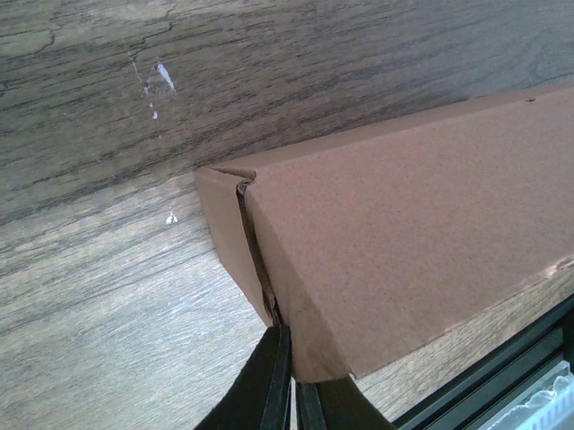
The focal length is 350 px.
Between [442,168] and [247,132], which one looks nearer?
[442,168]

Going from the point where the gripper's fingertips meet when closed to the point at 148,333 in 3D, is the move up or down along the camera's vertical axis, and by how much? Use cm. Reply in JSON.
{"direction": "down", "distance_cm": 2.2}

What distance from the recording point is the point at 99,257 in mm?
156

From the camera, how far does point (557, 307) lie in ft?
1.032

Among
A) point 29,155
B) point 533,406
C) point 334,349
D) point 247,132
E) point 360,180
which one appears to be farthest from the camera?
point 533,406

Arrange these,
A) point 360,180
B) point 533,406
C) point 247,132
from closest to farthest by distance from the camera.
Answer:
point 360,180
point 247,132
point 533,406

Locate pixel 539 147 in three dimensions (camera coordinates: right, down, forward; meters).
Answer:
(0.077, -0.022, 0.108)

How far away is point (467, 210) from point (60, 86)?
0.504 ft

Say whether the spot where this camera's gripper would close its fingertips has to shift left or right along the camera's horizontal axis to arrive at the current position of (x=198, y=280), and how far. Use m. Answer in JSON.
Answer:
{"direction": "left", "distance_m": 0.047}

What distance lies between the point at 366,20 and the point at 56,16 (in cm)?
14.3

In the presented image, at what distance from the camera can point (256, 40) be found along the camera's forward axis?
16.5 cm

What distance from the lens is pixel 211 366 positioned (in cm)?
18.8

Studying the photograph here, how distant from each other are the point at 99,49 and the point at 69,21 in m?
0.013

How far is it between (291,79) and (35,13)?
0.348 ft

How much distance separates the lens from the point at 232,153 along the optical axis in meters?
0.171

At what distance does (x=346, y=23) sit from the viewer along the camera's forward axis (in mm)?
181

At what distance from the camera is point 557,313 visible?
0.313 m

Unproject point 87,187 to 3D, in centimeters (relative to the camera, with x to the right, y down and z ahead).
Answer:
(-8.7, -1.3, 14.9)

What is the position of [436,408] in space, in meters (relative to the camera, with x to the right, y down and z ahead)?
(0.112, 0.147, 0.268)

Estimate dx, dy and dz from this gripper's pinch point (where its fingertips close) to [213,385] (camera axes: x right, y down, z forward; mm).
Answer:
(-43, 57, 96)

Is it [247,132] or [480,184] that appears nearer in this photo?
[480,184]

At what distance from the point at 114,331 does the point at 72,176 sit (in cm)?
7.4

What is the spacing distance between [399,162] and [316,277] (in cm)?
4.5

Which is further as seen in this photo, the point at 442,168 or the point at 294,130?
the point at 294,130

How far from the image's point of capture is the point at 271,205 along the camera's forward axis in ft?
0.270

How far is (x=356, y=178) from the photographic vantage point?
9.1 centimetres

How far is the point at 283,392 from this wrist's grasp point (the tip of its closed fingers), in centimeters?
3.0
